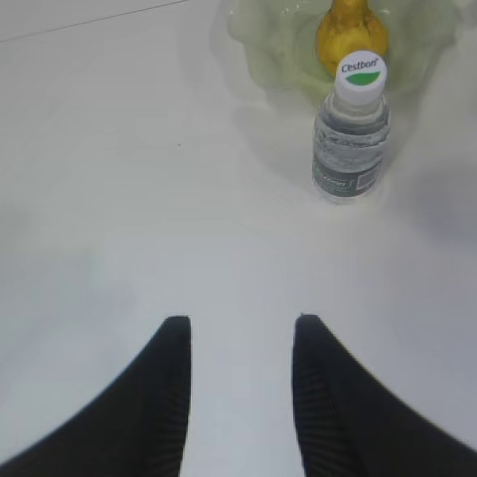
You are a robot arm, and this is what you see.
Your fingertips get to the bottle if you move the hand 81 mm right, 16 mm up and 245 mm forward.
